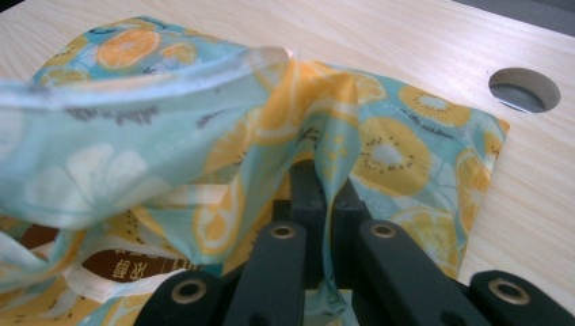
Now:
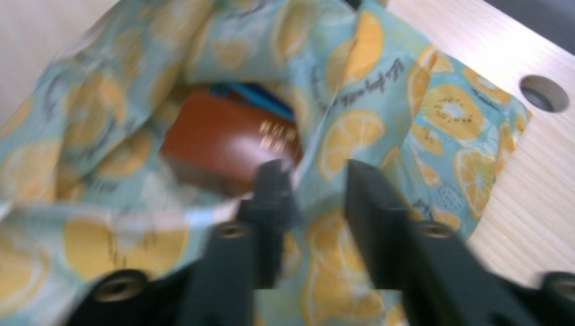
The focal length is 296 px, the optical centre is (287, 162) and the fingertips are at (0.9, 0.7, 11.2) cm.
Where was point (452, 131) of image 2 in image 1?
[387, 185]
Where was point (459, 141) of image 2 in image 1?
[396, 201]
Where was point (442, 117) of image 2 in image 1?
[373, 168]
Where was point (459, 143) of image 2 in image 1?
[396, 204]
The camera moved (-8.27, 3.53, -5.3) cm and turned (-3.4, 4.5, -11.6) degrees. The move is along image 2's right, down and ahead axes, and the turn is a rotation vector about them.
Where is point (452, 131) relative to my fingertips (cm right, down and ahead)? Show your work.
Same point in image 1: (387, 185)
Lens distortion: small
With the camera's turn undone = (387, 185) rotated by (3.4, -4.5, 11.6) degrees = (357, 184)
Shift in x = 357 - 452 = -95 px
Pixels from centre = 357 - 287 = 70 px
Depth = (focal length · move right - pixels from centre · move ahead) / shift = (296 · (-8.27) - 70 · (-5.3)) / (-95) = (-2447.92 - (-371)) / (-95) = -2076.92 / (-95) = 21.9 cm
Right of the camera = (x - centre x) · depth / focal length = (452 - 287) · 21.9 / 296 = 12.2 cm
Down from the camera = (y - centre y) · depth / focal length = (131 - 162) · 21.9 / 296 = -2.3 cm
From the fingertips = (right, down, depth) - fingertips = (12.2, -2.3, 21.9) - (0.9, 0.7, 11.2) = (11.3, -3.0, 10.7) cm
If I closed now, would that point be between the fingertips? no
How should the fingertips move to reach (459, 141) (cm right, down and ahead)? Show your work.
Same point in image 1: (396, 201)
Lens distortion: small
With the camera's turn undone = (396, 201) rotated by (3.4, -4.5, 11.6) degrees = (362, 201)
Shift in x = 362 - 459 = -97 px
Pixels from centre = 362 - 287 = 75 px
Depth = (focal length · move right - pixels from centre · move ahead) / shift = (296 · (-8.27) - 75 · (-5.3)) / (-97) = (-2447.92 - (-397.5)) / (-97) = -2050.42 / (-97) = 21.1 cm
Right of the camera = (x - centre x) · depth / focal length = (459 - 287) · 21.1 / 296 = 12.3 cm
Down from the camera = (y - centre y) · depth / focal length = (141 - 162) · 21.1 / 296 = -1.5 cm
From the fingertips = (right, down, depth) - fingertips = (12.3, -1.5, 21.1) - (0.9, 0.7, 11.2) = (11.4, -2.2, 9.9) cm
If I closed now, would that point be between the fingertips? no
